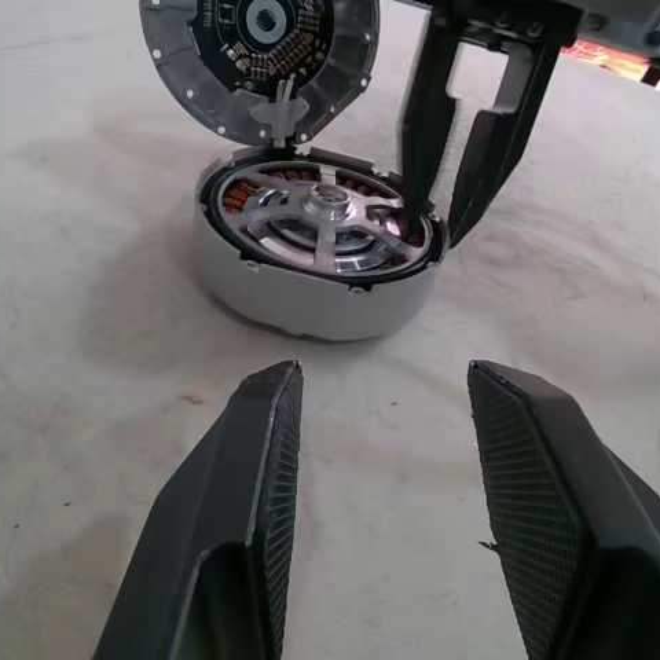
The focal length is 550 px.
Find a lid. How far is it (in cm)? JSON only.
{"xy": [263, 72], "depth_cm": 20.1}
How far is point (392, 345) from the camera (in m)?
0.209
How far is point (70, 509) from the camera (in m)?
0.140
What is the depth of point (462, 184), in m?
0.196
